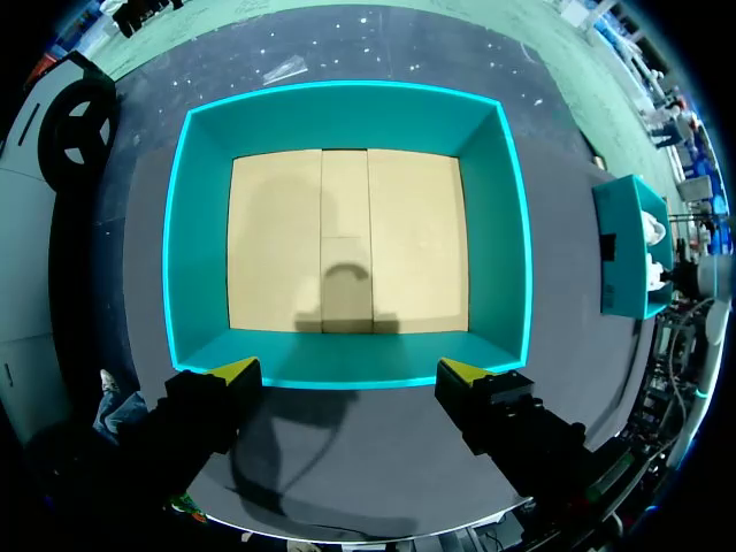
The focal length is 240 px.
Query: Say which is nearer to the lens: the spot at <349, 457> or the spot at <174, 291>.
Result: The spot at <174, 291>
Query: Is the spot at <397, 182> less than 0.7 meters out from the lens? Write 1 for yes and 0 for no.
Result: 1
Query: So how far away from us is the spot at <290, 78> in this picture? A rough figure will do.
Result: 0.32 meters
Query: Is the spot at <319, 331> less than 0.7 meters away from where the picture was taken? Write 1 for yes and 0 for no.
Result: 1
Query: Based on this photo, what's the distance between the spot at <319, 331> and the spot at <174, 291>? A rough figure will do.
Result: 0.20 meters
Query: What's the camera's distance to the spot at <465, 271>? A rough figure will do.
Result: 0.33 meters
Query: What is the distance between the camera and the spot at <424, 317>? A rough figure will do.
Result: 0.33 meters
Query: I'd like to know the distance between the spot at <424, 317> and the spot at <465, 271>. A rough figure will do.
Result: 0.09 meters
